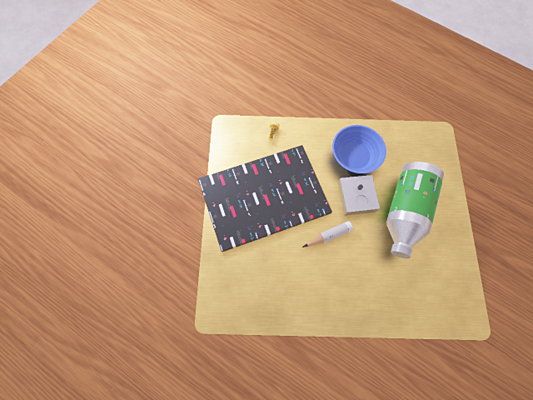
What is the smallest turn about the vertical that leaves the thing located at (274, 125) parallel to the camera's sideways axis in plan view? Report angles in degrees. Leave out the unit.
75

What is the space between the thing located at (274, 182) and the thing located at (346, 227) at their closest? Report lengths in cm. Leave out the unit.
2.6

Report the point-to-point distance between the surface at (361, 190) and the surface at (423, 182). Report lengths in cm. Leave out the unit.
10.0

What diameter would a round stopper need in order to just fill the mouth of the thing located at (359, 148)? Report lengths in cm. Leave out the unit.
9.2

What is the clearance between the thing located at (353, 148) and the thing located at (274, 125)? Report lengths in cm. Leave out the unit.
10.6

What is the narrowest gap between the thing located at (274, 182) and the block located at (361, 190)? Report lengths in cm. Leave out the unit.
2.2

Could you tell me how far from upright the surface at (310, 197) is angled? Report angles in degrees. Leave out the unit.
90

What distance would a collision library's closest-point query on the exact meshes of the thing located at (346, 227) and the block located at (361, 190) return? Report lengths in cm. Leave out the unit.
1.3

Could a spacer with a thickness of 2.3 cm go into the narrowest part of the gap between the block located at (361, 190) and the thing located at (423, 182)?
Nope

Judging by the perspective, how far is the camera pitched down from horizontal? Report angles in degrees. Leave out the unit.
71

